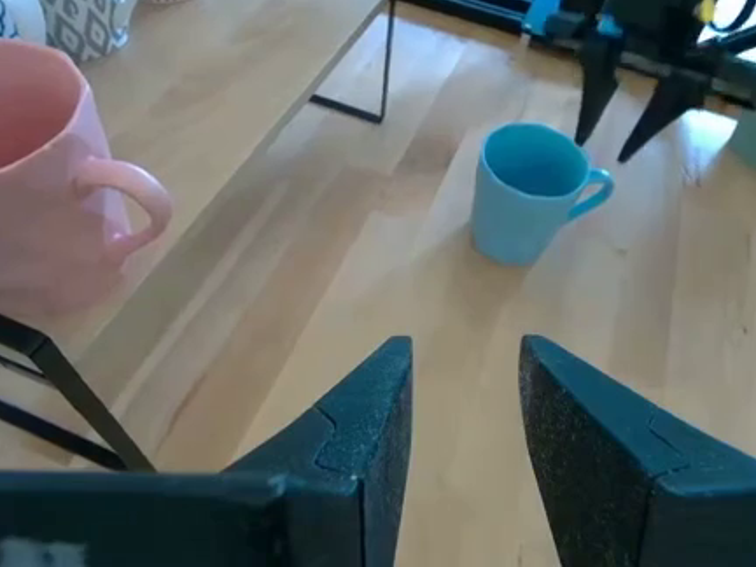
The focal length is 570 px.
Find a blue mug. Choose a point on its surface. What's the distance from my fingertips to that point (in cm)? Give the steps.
Where the fingertips would meet: pixel (463, 357), depth ≈ 11.0 cm
Blue mug: pixel (536, 172), depth ≈ 50.1 cm
Ahead = object depth - fingertip depth = 50.1 - 11.0 = 39.1 cm
Right of the fingertips ≈ 10.0 cm
Down from the fingertips ≈ -9.5 cm
Straight-line distance = sqrt(ahead^2 + right^2 + down^2) = sqrt(39.1^2 + 10.0^2 + (-9.5)^2) = 41.5 cm
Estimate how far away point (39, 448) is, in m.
0.37
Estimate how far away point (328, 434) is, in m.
0.07
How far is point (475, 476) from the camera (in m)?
0.39
